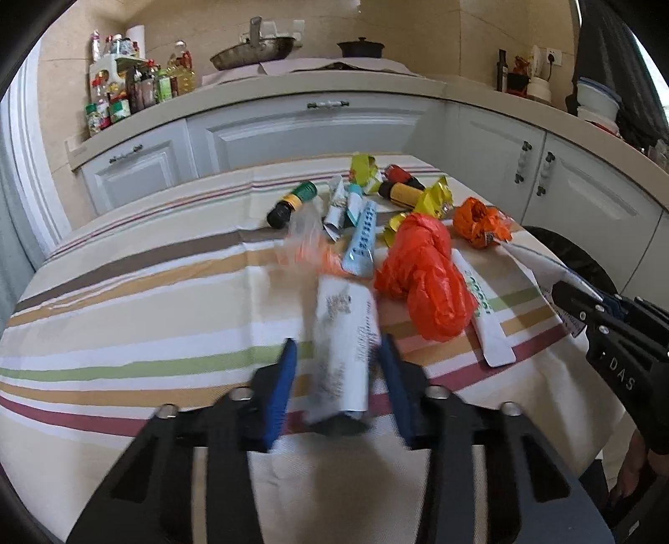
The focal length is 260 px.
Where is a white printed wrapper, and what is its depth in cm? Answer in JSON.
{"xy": [347, 335], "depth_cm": 11.9}
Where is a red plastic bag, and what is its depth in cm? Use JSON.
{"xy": [419, 273], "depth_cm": 13.0}
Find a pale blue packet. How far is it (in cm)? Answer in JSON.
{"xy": [358, 257], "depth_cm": 18.4}
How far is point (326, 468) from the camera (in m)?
0.090
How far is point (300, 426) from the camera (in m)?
0.105
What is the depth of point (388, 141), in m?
0.715
